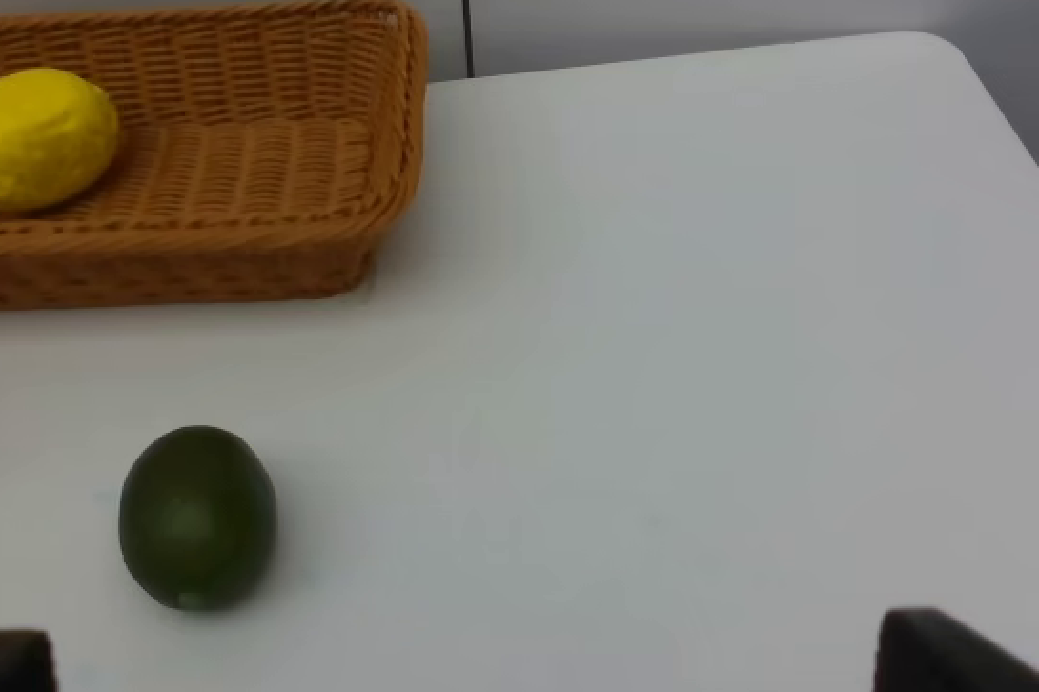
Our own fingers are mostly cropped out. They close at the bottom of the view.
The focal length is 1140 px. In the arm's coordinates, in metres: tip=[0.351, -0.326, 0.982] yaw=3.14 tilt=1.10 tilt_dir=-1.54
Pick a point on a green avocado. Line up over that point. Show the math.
Green avocado: pixel (197, 515)
Going straight down, the gripper lands: below the picture
Gap right in the picture: about -0.101 m
Gap up in the picture: about 0.176 m
Picture right, in the arm's axes = (cos(yaw), sin(yaw)) = (cos(3.14), sin(3.14)) = (-1.000, 0.002)
Picture up, in the arm's axes = (-sin(yaw), cos(yaw)) = (-0.002, -1.000)
Move = gap right * picture right + gap up * picture up = -0.101 * (-1.000, 0.002) + 0.176 * (-0.002, -1.000) = (0.101, -0.176) m
New position = tip + move = (0.351, -0.326) + (0.101, -0.176) = (0.452, -0.502) m
Distance to move = sqrt(0.101^2 + (-0.176)^2) = 0.203 m
Lined up before moving (within 0.02 m)? 0.203 >= 0.02, so no
